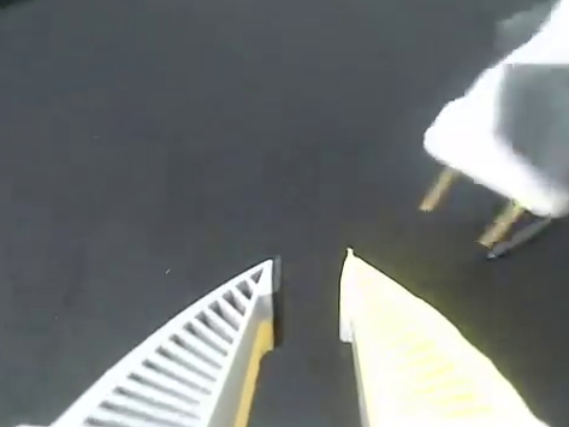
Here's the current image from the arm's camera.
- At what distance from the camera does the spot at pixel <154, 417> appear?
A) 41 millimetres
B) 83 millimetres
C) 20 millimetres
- B)
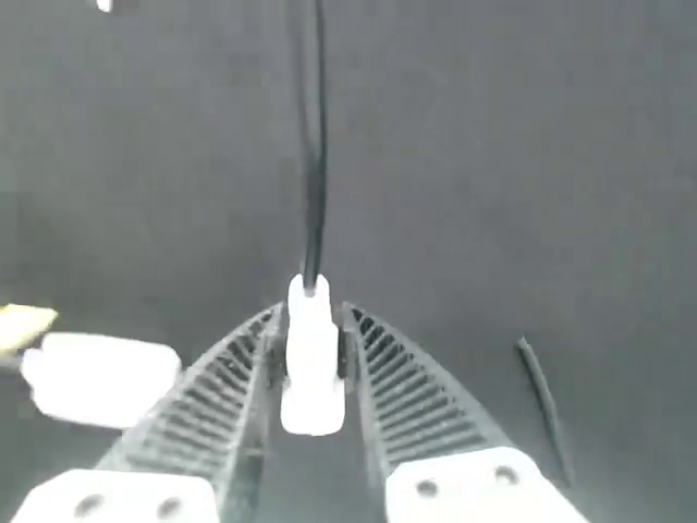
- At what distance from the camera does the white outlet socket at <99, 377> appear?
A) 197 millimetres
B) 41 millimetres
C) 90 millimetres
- A)
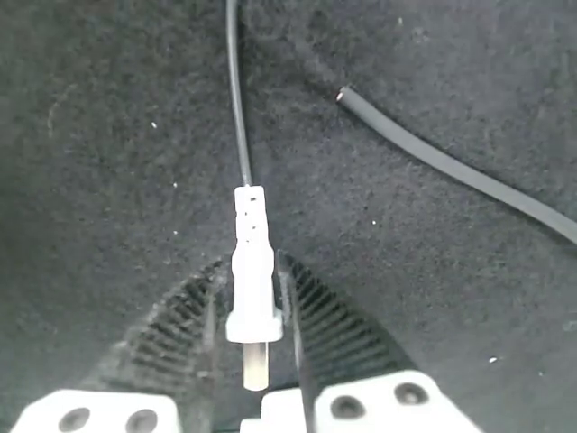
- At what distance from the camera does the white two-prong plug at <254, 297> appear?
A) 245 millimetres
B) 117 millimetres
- B)
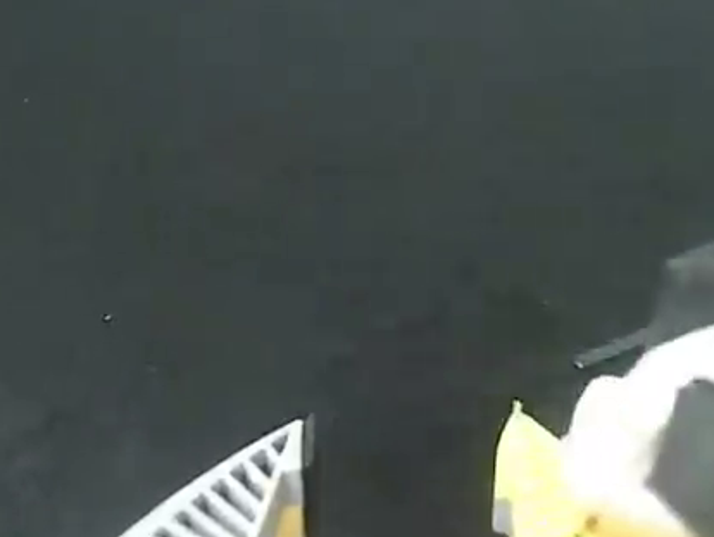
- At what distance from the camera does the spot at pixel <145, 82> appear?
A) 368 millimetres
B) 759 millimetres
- A)
